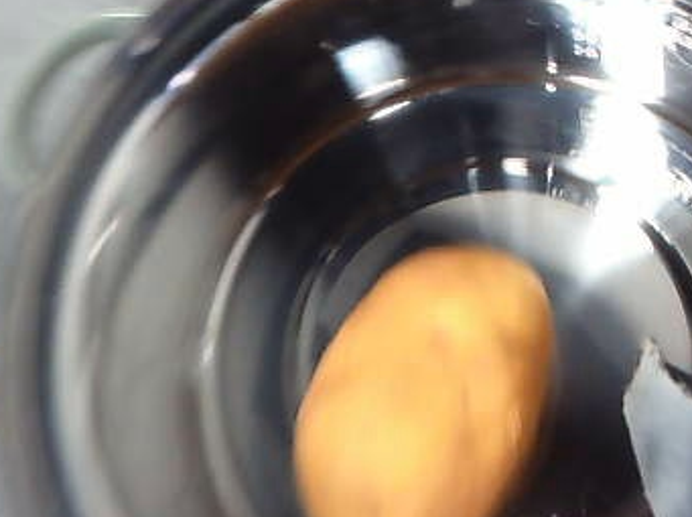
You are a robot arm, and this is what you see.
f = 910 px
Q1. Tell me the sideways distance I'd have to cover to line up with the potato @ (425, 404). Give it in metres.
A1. right 0.029 m

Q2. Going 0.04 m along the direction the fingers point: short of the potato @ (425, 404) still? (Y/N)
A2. Y

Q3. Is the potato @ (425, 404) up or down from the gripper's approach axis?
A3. down

